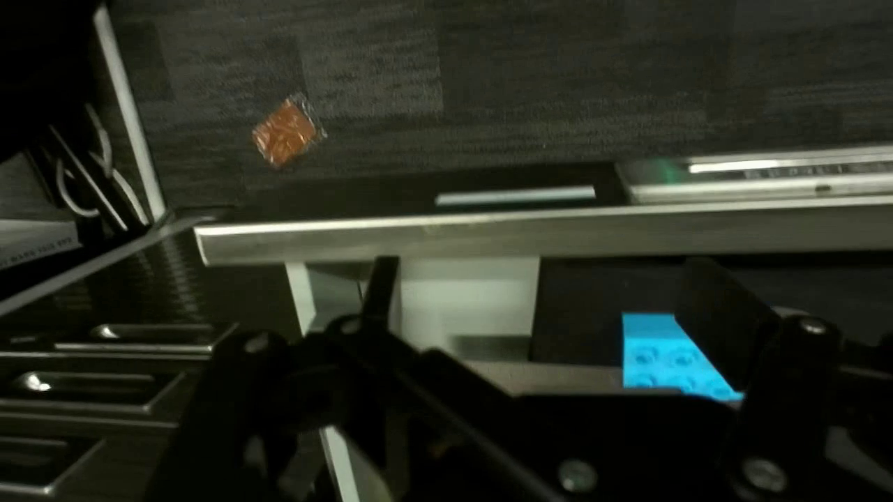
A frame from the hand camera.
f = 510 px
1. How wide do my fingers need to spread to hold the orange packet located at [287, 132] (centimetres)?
Approx. 11.3 centimetres.
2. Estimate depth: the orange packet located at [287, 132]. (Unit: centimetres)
Approx. 115.1 centimetres.
